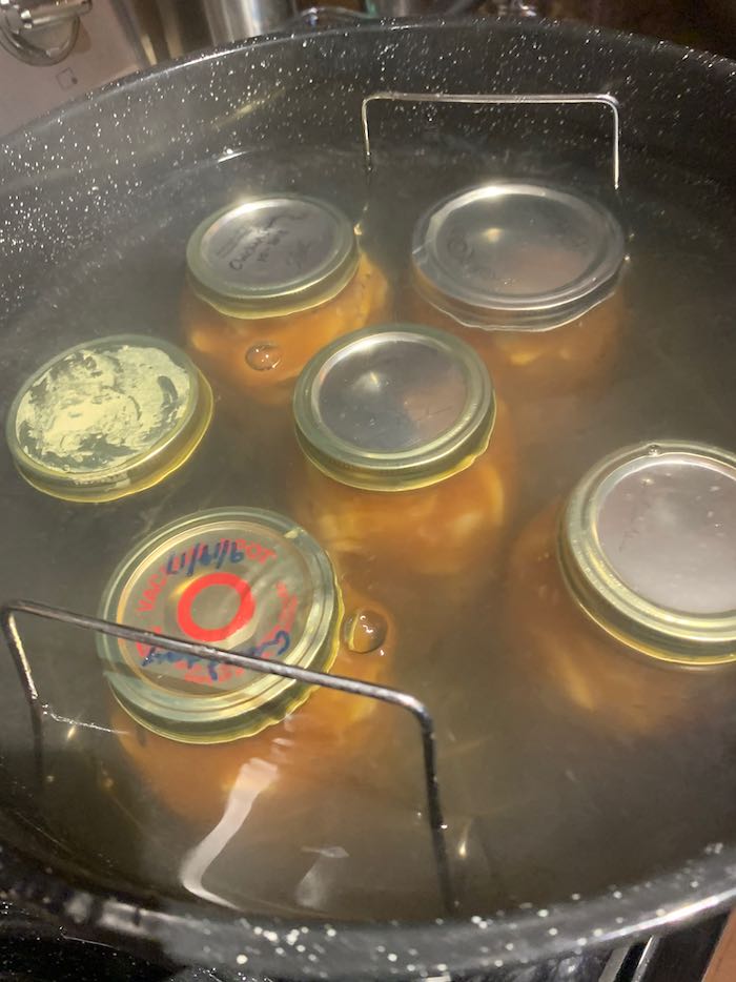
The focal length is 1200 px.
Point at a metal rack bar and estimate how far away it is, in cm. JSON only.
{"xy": [502, 100], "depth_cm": 43.7}
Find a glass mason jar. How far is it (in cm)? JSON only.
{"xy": [225, 700], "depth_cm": 34.3}
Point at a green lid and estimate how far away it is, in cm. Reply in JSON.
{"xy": [108, 418], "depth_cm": 41.0}
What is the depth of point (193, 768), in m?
0.35
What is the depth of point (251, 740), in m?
0.35
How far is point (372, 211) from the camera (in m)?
0.49
